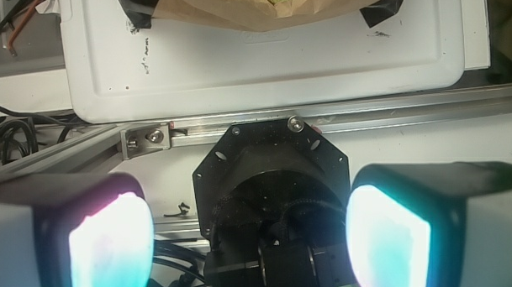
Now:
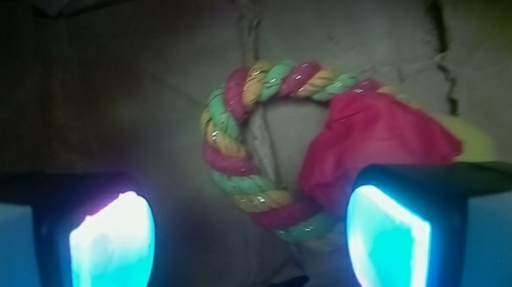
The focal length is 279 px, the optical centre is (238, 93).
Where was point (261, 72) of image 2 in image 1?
out of view
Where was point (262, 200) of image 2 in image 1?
out of view
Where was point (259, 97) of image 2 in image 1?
out of view
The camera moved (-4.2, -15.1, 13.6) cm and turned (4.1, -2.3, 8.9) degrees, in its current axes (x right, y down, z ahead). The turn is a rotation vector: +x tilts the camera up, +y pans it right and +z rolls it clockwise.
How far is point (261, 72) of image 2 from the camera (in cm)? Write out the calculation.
Same point in image 1: out of view, so can't triangulate
Estimated depth ≈ 12.7 cm
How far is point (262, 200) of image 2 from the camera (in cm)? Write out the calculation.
Same point in image 1: out of view, so can't triangulate
Estimated depth ≈ 11.0 cm
